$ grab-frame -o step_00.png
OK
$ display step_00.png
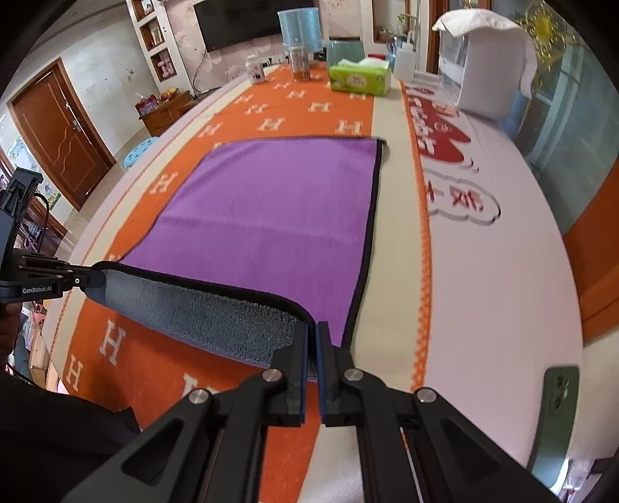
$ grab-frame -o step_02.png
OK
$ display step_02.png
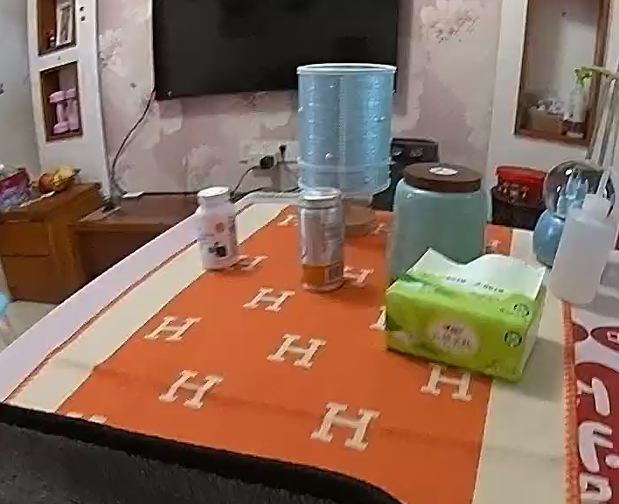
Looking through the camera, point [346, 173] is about 735 mm away.
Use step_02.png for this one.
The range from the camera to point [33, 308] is 2419 mm.
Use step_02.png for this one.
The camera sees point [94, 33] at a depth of 2313 mm.
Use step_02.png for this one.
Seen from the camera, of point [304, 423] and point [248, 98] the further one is point [248, 98].
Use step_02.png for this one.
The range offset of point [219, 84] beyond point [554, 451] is 1887 mm.
